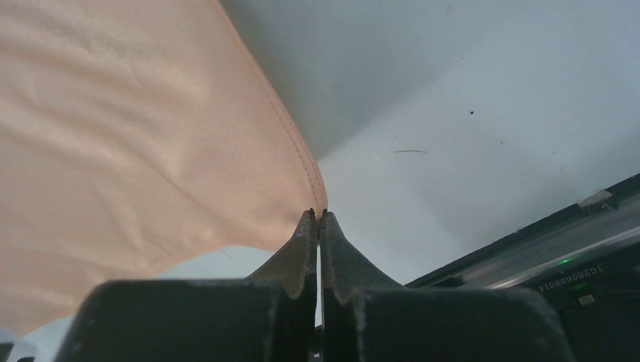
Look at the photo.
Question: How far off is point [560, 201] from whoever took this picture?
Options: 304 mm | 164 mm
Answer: 164 mm

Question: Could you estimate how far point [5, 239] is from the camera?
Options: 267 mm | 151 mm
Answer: 267 mm

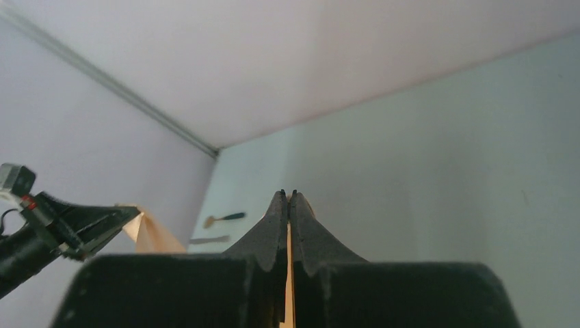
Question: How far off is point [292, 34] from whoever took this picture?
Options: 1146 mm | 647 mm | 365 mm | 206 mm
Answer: 647 mm

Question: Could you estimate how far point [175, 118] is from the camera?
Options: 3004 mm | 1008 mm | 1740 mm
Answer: 1008 mm

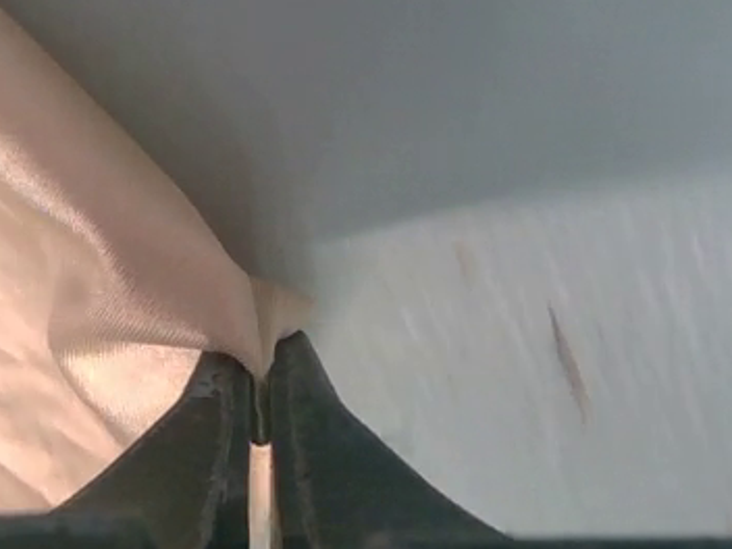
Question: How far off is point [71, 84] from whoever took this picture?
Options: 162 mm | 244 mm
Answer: 162 mm

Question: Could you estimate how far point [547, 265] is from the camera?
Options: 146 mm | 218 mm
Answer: 146 mm

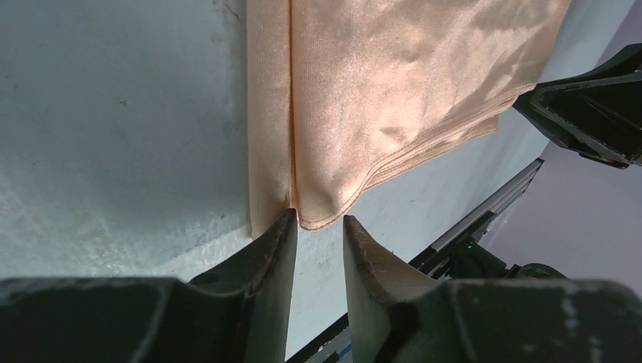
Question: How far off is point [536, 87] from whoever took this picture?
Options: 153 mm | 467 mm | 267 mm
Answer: 267 mm

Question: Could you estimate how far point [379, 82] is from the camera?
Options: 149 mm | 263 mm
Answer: 149 mm

